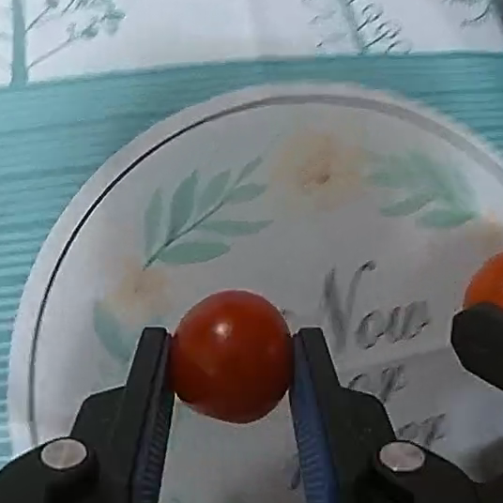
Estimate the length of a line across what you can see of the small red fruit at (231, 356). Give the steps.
Physical size ≈ 2.7 cm
Endpoints: (219, 419), (245, 291)
Size in pixels = sqrt((245 - 219)^2 + (419 - 291)^2) = 131 px
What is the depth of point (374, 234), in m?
0.182
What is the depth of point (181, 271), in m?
0.170
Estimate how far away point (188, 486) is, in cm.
14.7
